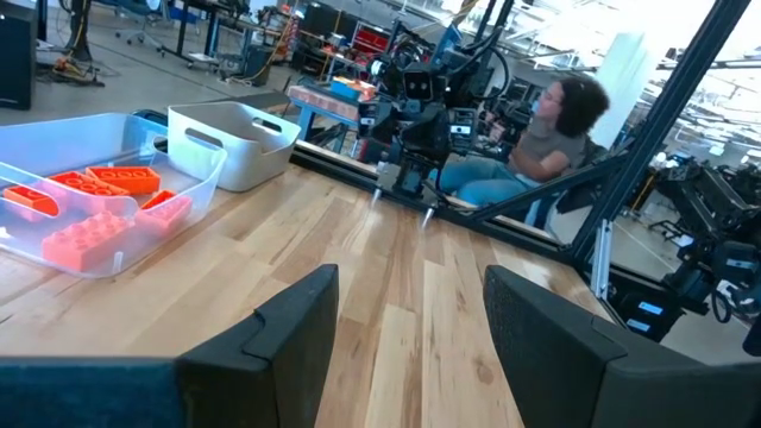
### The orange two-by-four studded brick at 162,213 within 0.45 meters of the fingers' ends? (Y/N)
Y.

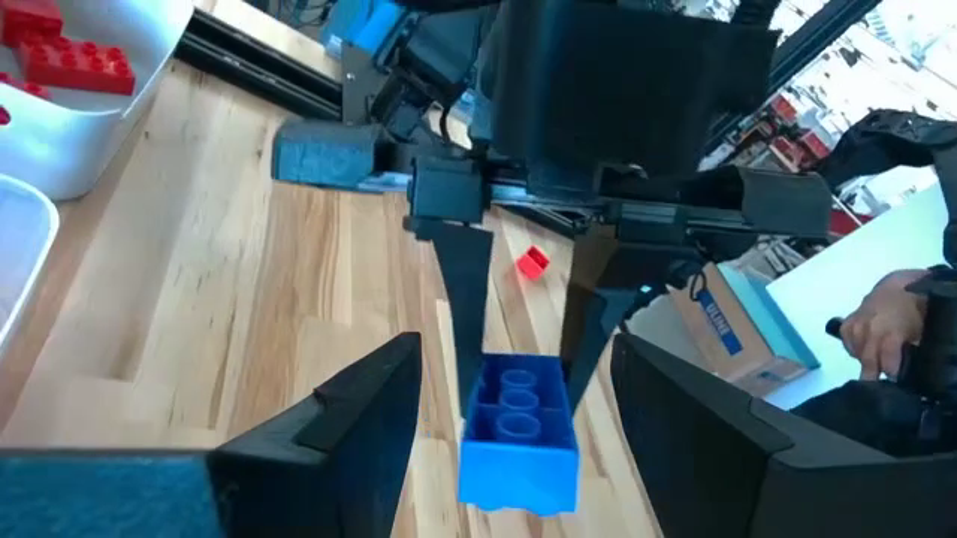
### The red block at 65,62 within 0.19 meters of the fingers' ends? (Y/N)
N.

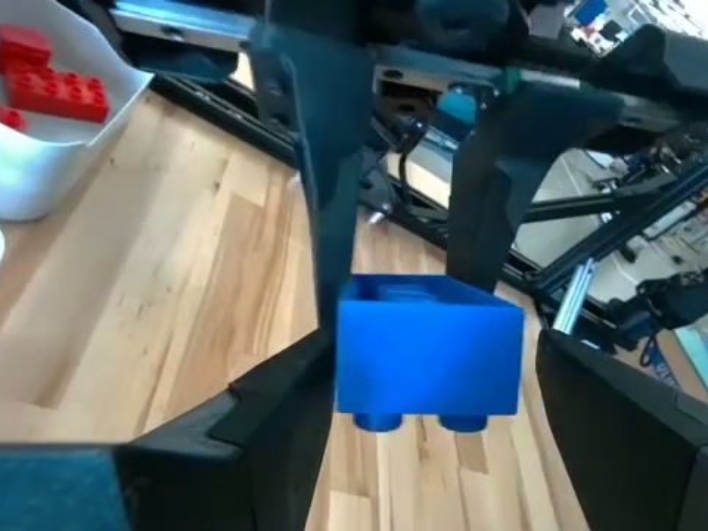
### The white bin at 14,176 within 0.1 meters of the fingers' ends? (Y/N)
N.

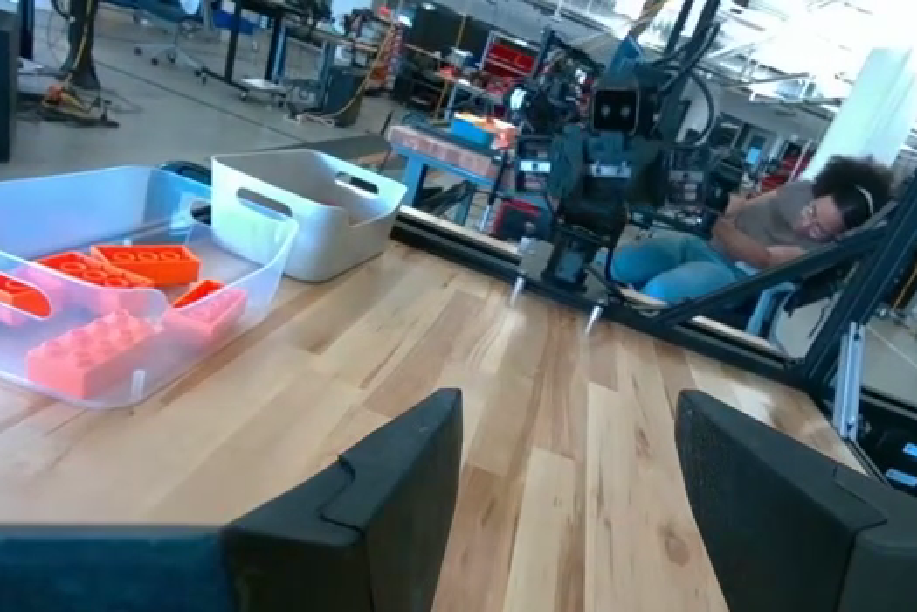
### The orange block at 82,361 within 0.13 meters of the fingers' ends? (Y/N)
N.

